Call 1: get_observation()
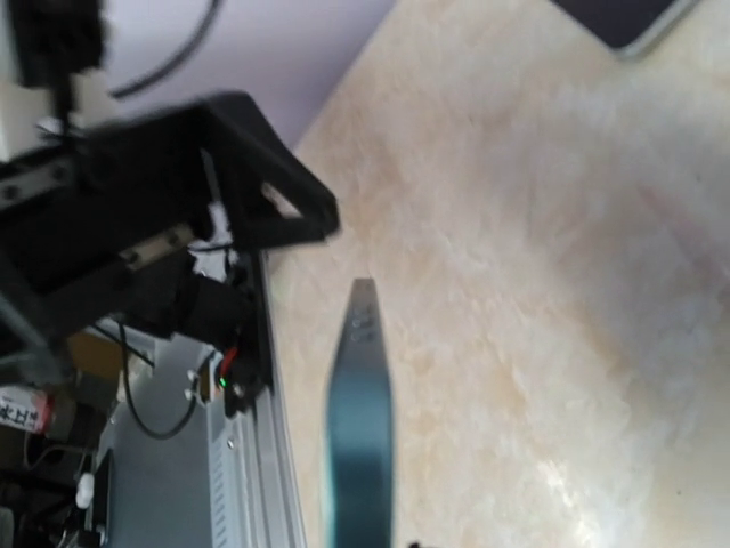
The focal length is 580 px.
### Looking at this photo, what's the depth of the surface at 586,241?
27.4 centimetres

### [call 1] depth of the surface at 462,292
33.6 centimetres

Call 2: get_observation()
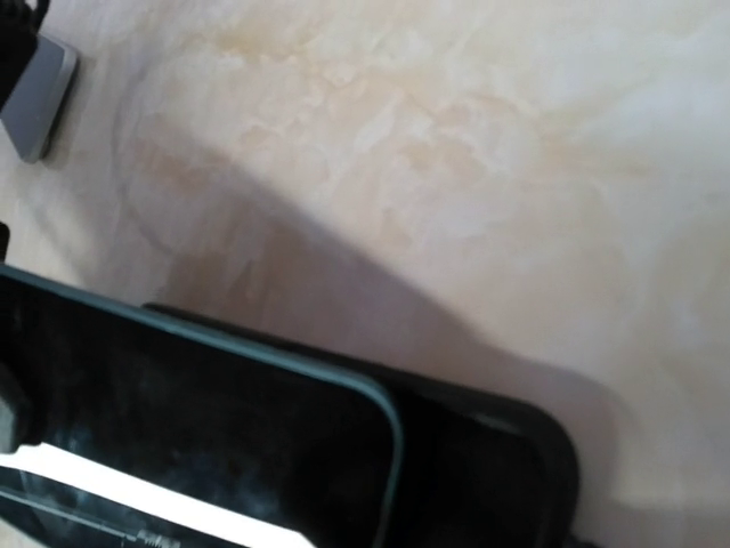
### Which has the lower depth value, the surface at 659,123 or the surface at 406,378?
The surface at 659,123

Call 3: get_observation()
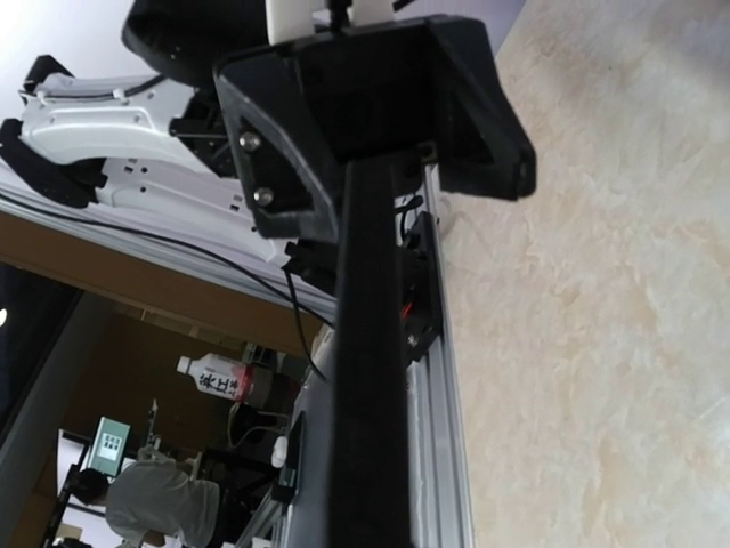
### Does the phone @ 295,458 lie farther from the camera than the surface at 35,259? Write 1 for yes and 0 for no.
0

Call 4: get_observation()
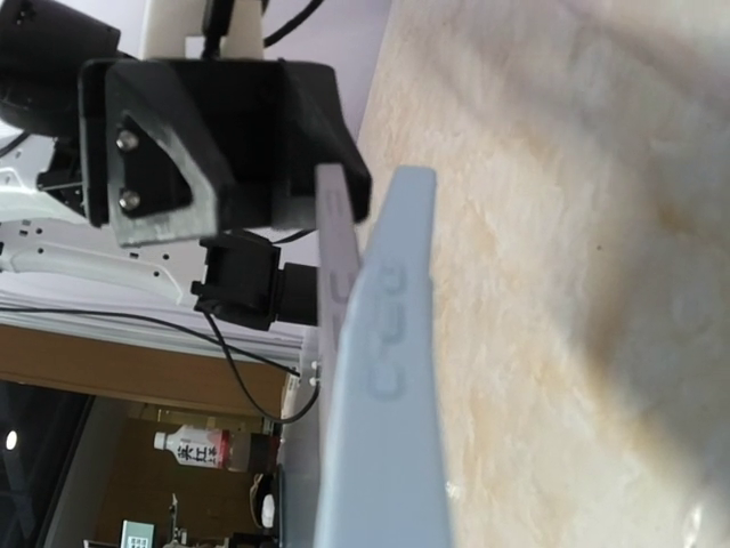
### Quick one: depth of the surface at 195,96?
20.1 centimetres

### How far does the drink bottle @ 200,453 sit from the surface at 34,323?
37.4 centimetres

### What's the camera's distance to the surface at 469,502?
23.8 centimetres

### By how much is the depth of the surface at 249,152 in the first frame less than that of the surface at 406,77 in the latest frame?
27.4 centimetres

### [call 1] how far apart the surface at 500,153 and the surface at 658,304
15.6 centimetres

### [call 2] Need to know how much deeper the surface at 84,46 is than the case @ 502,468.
20.4 centimetres

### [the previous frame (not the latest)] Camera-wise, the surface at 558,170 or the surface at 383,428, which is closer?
The surface at 383,428

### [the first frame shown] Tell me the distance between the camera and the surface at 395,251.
41.0 centimetres

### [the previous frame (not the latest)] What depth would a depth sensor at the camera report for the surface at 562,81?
45.7 centimetres

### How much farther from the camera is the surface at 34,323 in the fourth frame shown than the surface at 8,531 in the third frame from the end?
54.9 centimetres

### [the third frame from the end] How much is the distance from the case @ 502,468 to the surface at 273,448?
4.5 centimetres

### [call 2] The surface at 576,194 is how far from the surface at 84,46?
30.3 centimetres

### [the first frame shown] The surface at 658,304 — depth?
22.9 centimetres

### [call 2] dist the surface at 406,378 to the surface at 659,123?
7.0 centimetres

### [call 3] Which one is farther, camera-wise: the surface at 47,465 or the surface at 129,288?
The surface at 47,465

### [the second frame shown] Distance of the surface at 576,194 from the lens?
10.7 centimetres

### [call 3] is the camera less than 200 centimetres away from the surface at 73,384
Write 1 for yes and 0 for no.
0

